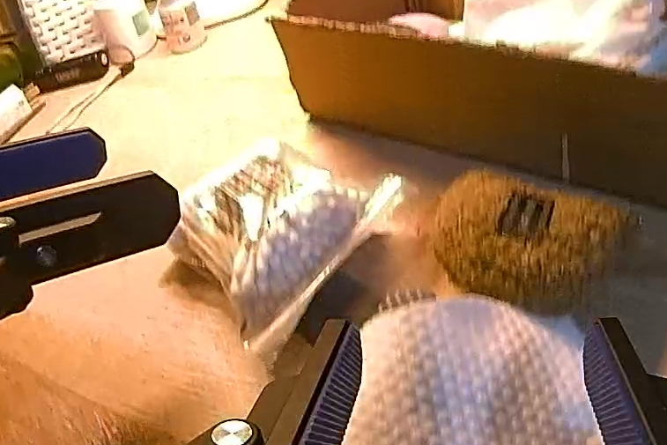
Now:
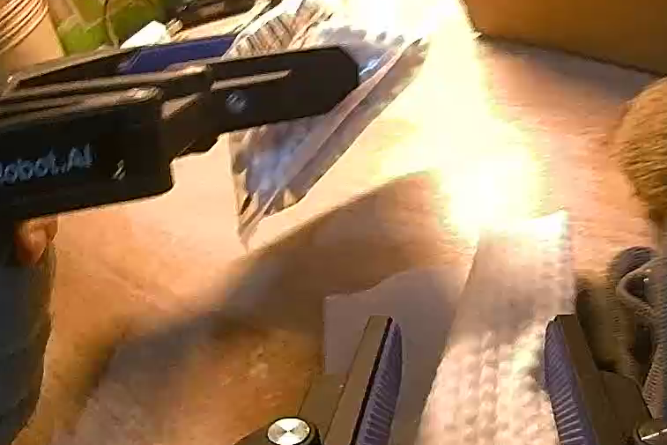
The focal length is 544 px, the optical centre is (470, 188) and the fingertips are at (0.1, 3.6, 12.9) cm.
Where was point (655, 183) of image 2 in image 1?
[468, 267]
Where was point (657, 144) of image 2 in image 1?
[469, 232]
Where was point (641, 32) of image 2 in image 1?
[456, 120]
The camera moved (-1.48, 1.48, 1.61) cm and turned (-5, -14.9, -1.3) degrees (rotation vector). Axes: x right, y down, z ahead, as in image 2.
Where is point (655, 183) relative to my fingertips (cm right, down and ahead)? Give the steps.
In image 1: (468, 267)
Lens distortion: too large to triangulate
Depth ~ 15.9 cm
Right of the camera ~ 5.6 cm
Down from the camera ~ -0.1 cm
Offset = (right, down, depth) - fingertips = (5.6, -0.1, 15.9) - (0.1, 3.6, 12.9) = (5.5, -3.7, 3.0) cm
Between the fingers? no
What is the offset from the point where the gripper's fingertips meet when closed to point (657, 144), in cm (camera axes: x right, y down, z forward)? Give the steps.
In image 1: (469, 232)
Lens distortion: too large to triangulate
Depth ~ 15.9 cm
Right of the camera ~ 5.7 cm
Down from the camera ~ -1.3 cm
Offset = (right, down, depth) - fingertips = (5.7, -1.3, 15.9) - (0.1, 3.6, 12.9) = (5.6, -4.9, 3.0) cm
Between the fingers? no
